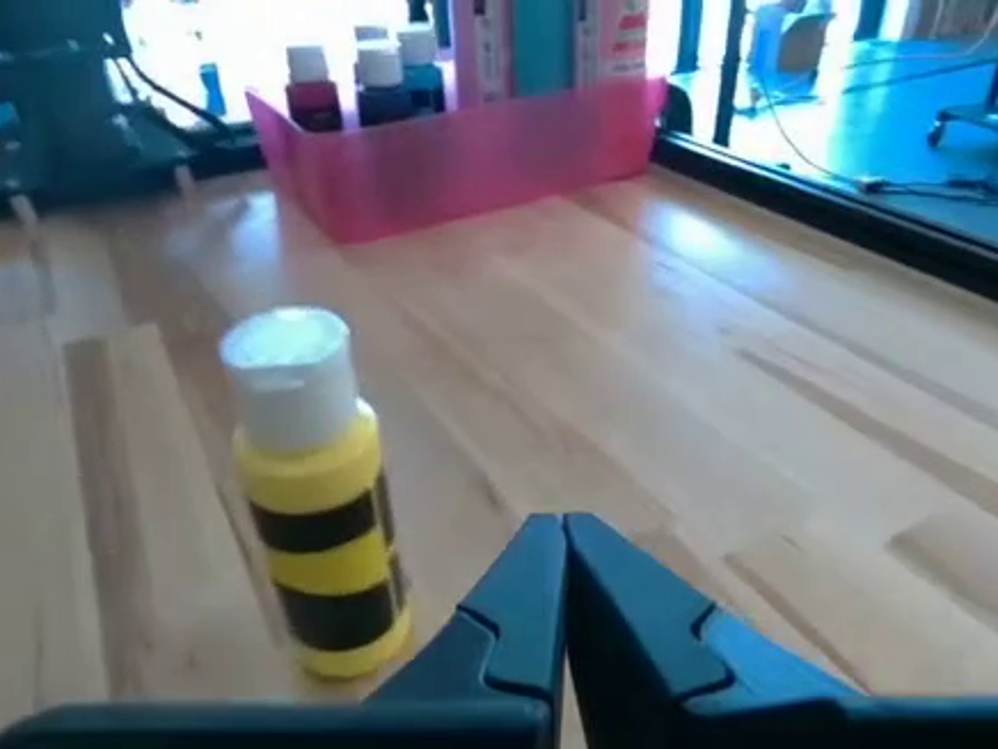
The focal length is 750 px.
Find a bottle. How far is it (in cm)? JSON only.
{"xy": [307, 438], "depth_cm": 15.9}
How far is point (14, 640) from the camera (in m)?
0.218
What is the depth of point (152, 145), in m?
0.539
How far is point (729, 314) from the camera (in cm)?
35.9
